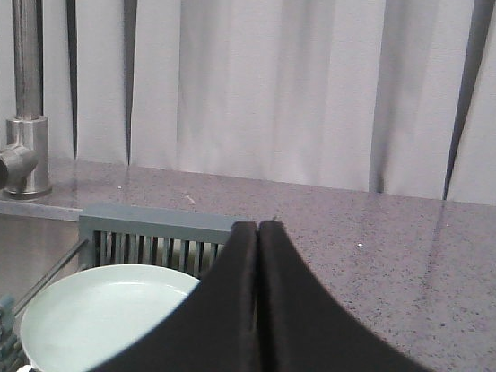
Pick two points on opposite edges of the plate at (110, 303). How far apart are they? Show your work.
True span ≈ 14.2 cm
Opposite edges: (25, 353), (171, 269)
Apparent span = √((171 − 25)² + (353 − 269)²) = 168 px
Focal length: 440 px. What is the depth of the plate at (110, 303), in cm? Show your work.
Distance = focal length × true span ÷ apparent span = 440 × 14.2 ÷ 168 = 37.2 cm
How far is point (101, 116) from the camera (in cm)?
65.6
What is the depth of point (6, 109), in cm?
63.7
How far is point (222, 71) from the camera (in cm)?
65.5
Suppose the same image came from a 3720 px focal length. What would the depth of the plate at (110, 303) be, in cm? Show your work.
Distance = focal length × true span ÷ apparent span = 3720 × 14.2 ÷ 168 = 314.4 cm
